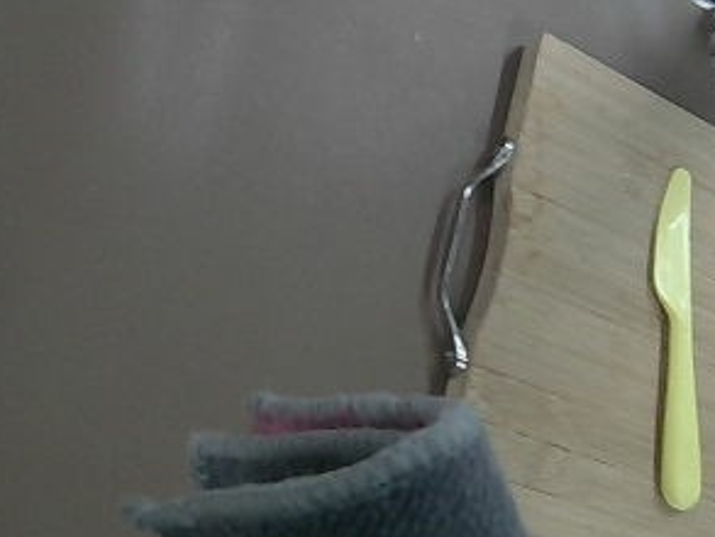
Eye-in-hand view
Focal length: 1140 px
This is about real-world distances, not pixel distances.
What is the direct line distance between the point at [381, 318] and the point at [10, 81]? 17.7 cm
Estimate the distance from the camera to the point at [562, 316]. 52.7 cm
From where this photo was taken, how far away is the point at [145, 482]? 44.3 cm
